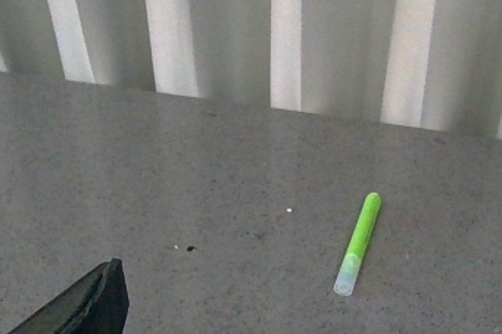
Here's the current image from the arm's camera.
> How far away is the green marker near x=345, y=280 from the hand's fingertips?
390 mm
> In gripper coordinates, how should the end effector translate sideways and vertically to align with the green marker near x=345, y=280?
right: 25 mm, then down: 256 mm
